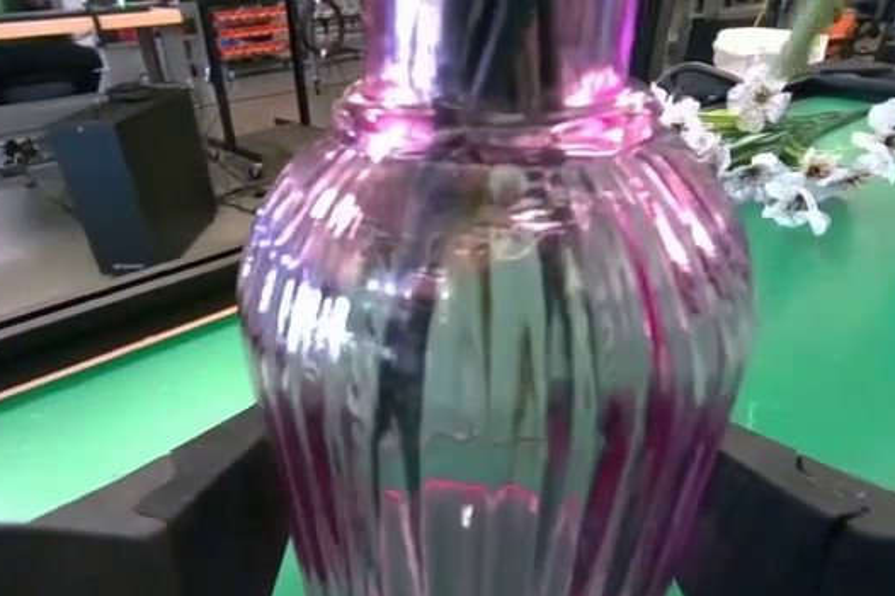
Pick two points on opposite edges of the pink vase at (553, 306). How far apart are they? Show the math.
True size ≈ 6.2 cm
Endpoints: (239, 306), (752, 306)
Size in the image = 752 − 239 = 513 px
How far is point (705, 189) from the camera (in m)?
0.06
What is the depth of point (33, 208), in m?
2.61
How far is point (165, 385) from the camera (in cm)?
19.1
